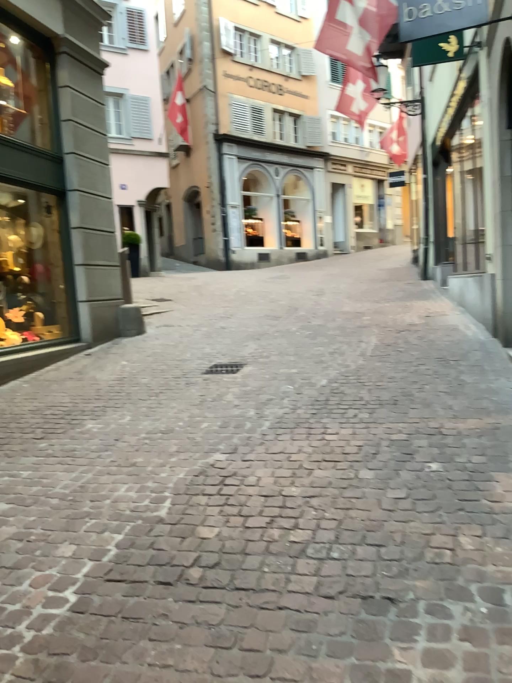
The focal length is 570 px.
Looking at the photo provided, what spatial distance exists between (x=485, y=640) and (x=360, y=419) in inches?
83.6

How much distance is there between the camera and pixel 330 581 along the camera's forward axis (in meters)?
2.05

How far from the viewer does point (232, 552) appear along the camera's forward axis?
2.32m

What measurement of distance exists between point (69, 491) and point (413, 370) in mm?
2946

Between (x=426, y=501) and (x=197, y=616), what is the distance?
116 cm

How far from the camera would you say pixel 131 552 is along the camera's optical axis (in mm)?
2395

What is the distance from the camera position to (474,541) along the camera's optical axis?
220cm

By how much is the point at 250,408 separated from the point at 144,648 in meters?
2.49

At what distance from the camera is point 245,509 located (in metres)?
2.66

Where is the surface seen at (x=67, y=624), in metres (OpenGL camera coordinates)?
(-0.65, -1.00, -1.98)

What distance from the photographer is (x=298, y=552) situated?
2.26m

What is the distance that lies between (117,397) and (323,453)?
7.44ft

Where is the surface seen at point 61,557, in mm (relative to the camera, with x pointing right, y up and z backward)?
(-814, -941, -2412)

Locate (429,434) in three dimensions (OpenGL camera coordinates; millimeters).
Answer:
(1021, -590, -3355)

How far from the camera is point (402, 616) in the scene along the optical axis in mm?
1828

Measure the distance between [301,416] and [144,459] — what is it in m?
1.13

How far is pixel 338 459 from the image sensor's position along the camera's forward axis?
10.3ft

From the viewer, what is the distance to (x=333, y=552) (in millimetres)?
2236
